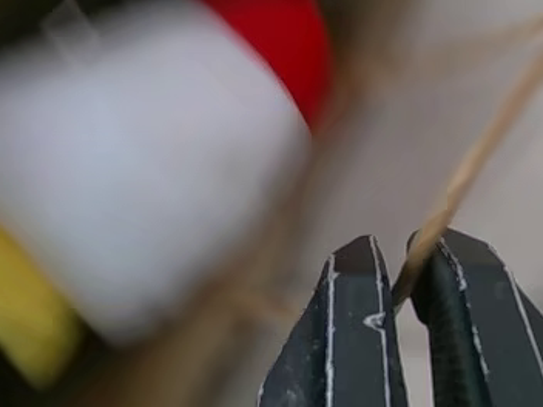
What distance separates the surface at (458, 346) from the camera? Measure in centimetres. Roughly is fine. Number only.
7
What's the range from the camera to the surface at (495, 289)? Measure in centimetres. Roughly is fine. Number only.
7
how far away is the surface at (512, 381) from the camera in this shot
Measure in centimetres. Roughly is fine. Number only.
6
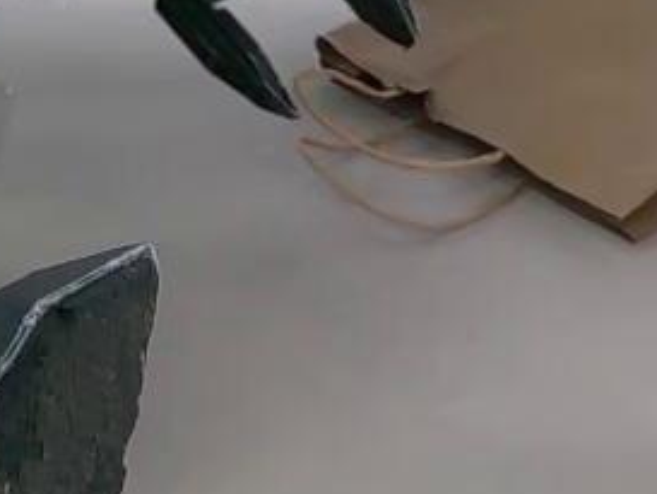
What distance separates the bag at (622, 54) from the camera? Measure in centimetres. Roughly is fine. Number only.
43
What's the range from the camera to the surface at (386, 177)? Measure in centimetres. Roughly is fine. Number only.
39
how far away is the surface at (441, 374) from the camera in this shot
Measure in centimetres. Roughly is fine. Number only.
30
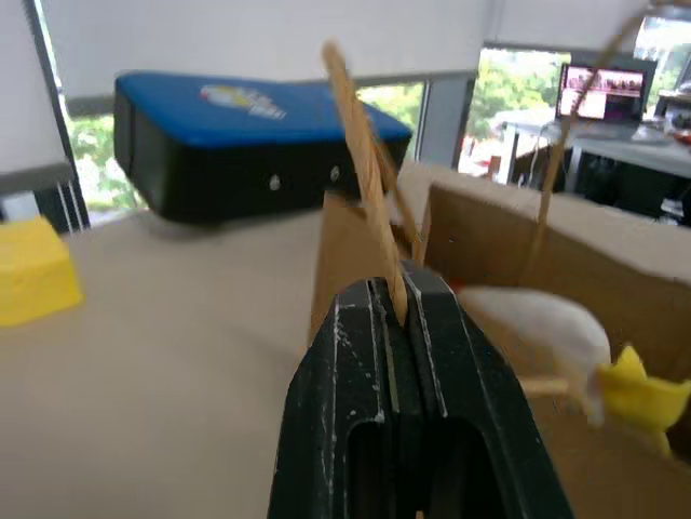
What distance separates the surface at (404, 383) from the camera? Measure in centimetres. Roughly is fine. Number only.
6
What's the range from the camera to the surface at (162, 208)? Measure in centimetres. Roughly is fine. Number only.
43
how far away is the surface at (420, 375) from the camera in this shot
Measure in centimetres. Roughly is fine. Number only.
6
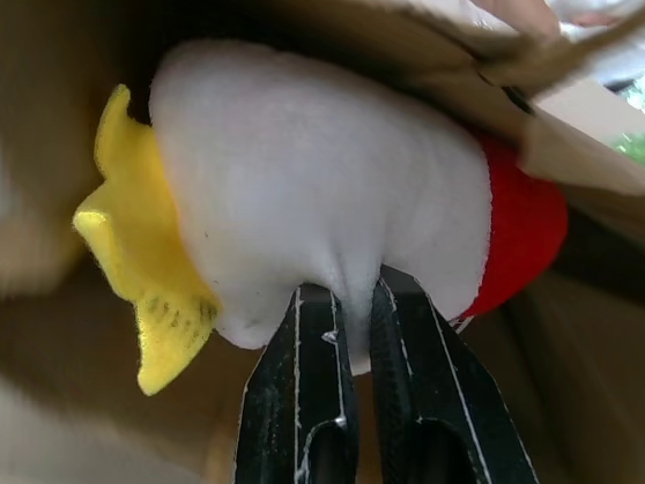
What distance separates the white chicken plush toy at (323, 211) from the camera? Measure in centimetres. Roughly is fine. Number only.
8
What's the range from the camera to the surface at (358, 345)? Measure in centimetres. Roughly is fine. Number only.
9
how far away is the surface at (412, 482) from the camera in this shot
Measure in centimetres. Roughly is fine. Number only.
6
